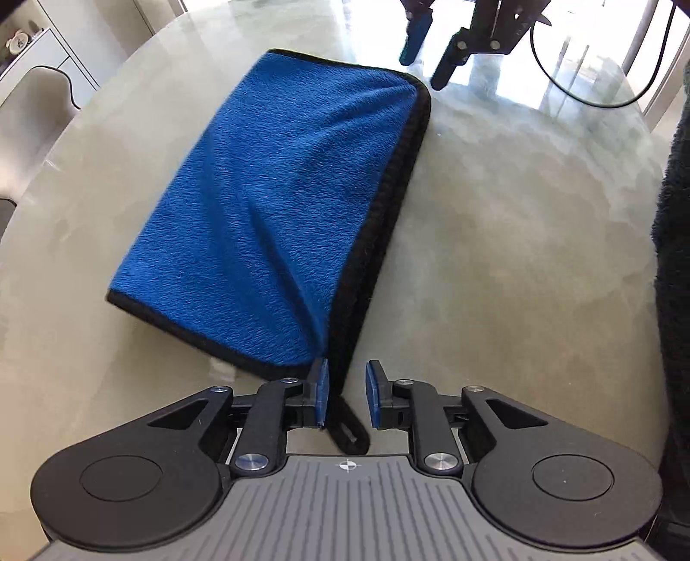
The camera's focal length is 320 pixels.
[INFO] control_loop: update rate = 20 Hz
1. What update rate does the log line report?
The log reports an update rate of 20 Hz.
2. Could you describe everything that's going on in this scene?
A blue cloth with black edging lies folded on a pale, glossy, marbled tabletop, with a black gripper in the foreground reaching toward its corner loop. Another dark gripper with blue-lined fingers appears at the top, near a black cable. Part of a chair and some white furniture can be seen at the upper left.
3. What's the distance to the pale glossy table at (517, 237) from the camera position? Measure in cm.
18.8 centimetres
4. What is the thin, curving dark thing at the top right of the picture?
It is a black cable.
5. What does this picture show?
It shows a robot gripper at the corner of a blue, black-edged cloth on a shiny pale table, with a second gripper at the far side.
